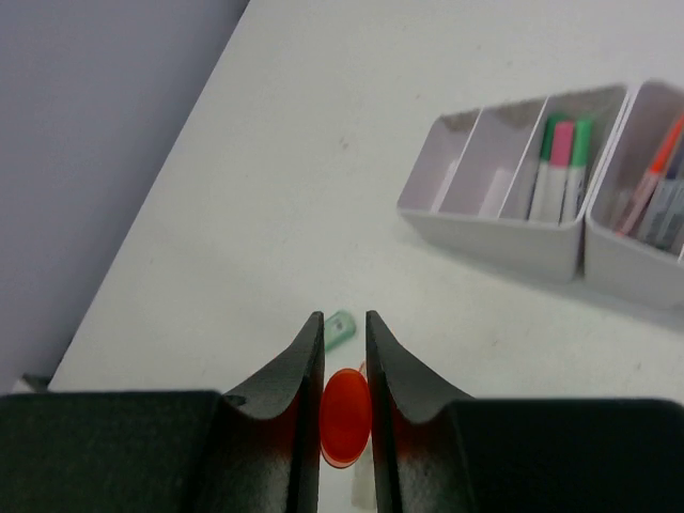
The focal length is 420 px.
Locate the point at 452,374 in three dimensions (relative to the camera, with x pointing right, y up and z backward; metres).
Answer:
(0.090, -0.098, -0.370)

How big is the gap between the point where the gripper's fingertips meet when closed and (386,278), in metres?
0.282

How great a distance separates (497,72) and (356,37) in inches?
8.44

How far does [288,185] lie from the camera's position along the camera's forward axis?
53.0 cm

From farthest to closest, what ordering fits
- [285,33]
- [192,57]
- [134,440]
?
1. [192,57]
2. [285,33]
3. [134,440]

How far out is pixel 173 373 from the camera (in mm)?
503

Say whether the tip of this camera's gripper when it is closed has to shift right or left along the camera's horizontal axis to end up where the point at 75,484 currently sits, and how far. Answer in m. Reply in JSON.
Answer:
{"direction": "left", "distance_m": 0.019}

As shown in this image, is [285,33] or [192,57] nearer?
[285,33]

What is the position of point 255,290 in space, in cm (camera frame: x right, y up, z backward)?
(-11.1, -3.2, -49.3)

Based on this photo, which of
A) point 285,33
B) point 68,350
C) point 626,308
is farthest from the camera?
point 285,33

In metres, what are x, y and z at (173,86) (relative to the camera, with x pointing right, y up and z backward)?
(-0.285, 0.285, -0.671)

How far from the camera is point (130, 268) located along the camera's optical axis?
60.2 centimetres

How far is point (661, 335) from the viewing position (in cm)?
31.6

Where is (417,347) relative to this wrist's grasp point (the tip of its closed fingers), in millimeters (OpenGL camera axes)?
(64, -61, -242)

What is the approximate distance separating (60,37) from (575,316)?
676 millimetres

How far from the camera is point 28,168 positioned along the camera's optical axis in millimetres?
543

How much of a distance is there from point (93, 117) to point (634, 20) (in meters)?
0.670

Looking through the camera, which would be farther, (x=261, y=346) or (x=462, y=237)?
(x=261, y=346)

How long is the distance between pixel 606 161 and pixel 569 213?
5.5 centimetres

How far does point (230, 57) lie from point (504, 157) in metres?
0.504

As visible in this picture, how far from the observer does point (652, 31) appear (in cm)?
40.0

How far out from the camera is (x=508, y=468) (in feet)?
0.100

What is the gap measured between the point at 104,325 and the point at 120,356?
6.5 centimetres

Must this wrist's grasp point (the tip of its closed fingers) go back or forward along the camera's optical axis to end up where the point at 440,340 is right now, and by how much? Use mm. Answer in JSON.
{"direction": "forward", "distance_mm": 235}

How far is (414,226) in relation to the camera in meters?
0.382

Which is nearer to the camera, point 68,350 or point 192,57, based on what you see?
point 68,350

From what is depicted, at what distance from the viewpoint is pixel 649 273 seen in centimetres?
25.6
